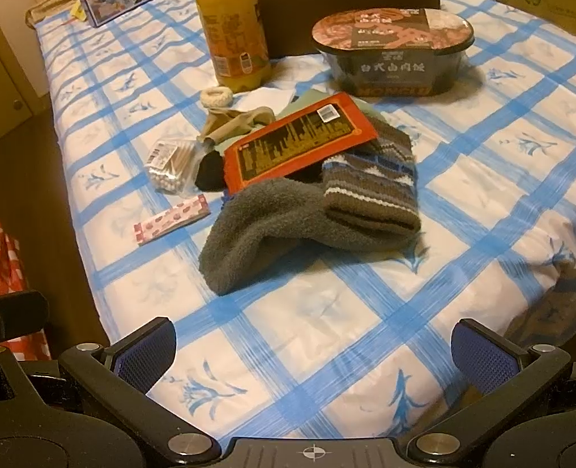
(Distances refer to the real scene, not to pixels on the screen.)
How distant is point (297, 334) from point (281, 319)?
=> 2.0cm or so.
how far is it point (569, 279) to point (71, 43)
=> Just about 121.2cm.
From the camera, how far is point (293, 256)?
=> Approximately 40.4cm.
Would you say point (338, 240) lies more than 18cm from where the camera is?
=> Yes.
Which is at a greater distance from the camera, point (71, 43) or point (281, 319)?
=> That would be point (71, 43).
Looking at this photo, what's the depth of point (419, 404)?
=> It's roughly 31.2cm from the lens.
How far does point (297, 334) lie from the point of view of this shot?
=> Somewhere near 35.3cm.
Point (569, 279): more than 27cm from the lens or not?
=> Yes.
